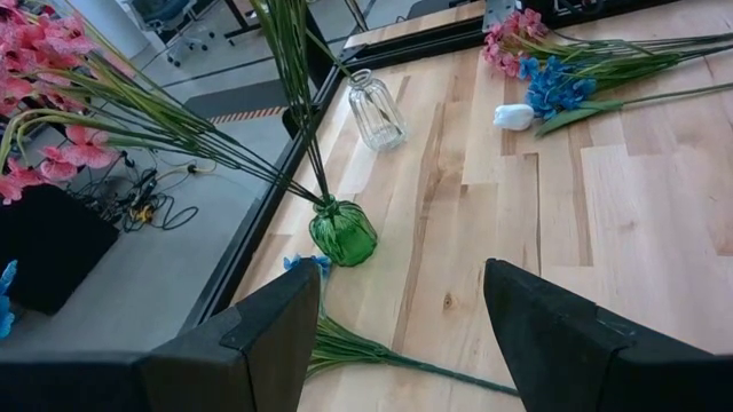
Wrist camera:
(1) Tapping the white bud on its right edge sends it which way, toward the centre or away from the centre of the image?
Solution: toward the centre
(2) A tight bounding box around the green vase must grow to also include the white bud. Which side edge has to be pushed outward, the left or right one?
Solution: right
